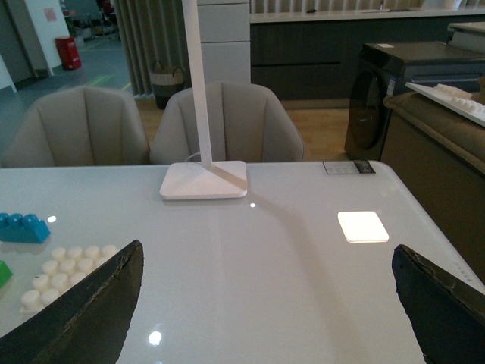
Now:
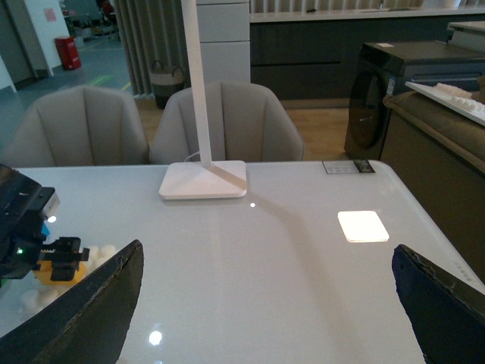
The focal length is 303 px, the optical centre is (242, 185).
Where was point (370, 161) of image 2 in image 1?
[370, 162]
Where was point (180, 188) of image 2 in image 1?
[181, 188]
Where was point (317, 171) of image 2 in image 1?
[317, 172]
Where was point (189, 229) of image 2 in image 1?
[189, 229]
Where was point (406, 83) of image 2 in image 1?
[406, 84]
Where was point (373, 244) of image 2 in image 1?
[374, 244]
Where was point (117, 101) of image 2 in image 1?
[117, 101]
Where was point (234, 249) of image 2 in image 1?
[234, 249]
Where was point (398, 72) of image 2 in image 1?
[398, 73]
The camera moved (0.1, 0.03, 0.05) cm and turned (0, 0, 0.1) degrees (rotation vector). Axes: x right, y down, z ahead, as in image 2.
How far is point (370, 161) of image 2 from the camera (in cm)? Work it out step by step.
Same point in image 1: (370, 162)
Lens distortion: small
With the camera's turn undone = (370, 162) rotated by (0, 0, -0.1) degrees = (370, 162)
Parallax in y = 162 − 161 = 1 px, too small to triangulate
Depth ≈ 89.9 cm
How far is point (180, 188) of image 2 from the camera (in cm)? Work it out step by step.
Same point in image 1: (181, 188)
Lens distortion: small
With the camera's turn undone = (181, 188) rotated by (0, 0, -0.1) degrees = (181, 188)
Parallax in x = 181 − 180 = 1 px, too small to triangulate
Depth ≈ 76.7 cm
